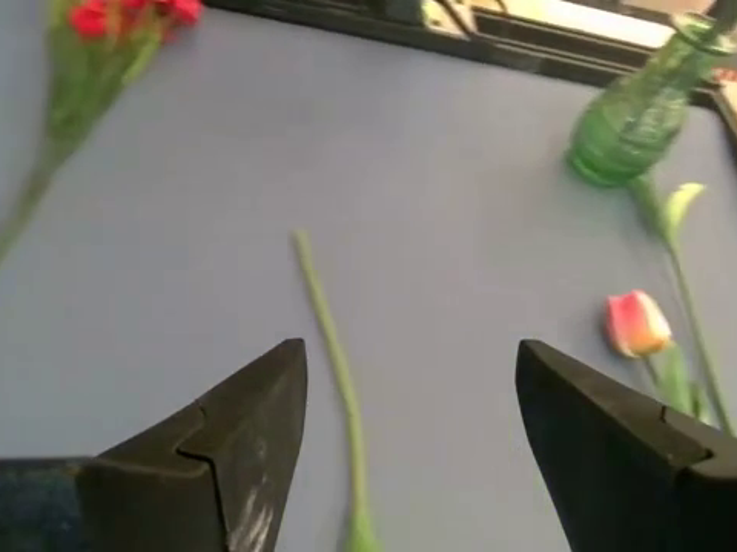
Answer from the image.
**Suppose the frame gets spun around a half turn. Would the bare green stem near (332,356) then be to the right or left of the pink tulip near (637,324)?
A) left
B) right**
B) right

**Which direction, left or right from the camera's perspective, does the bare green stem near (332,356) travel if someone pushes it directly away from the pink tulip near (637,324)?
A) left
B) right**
A) left

